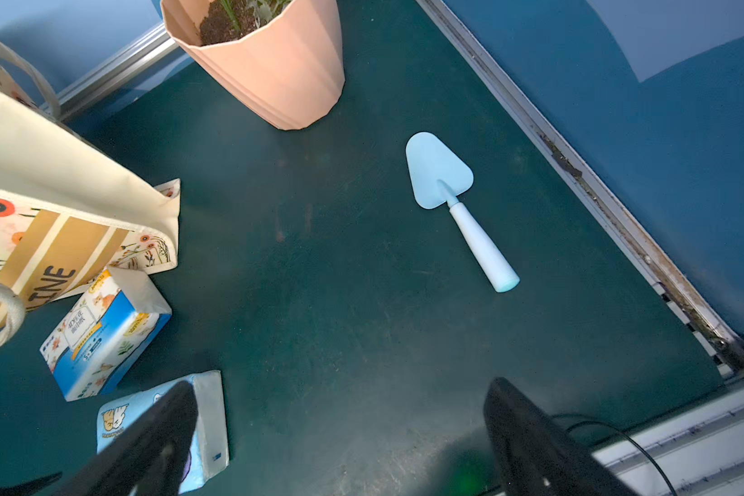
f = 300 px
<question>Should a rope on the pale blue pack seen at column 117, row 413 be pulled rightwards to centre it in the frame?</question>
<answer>Yes.</answer>
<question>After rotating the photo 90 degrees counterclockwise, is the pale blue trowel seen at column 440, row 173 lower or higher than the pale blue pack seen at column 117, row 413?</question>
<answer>Higher.</answer>
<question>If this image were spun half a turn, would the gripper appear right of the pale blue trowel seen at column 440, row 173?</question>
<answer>Yes.</answer>
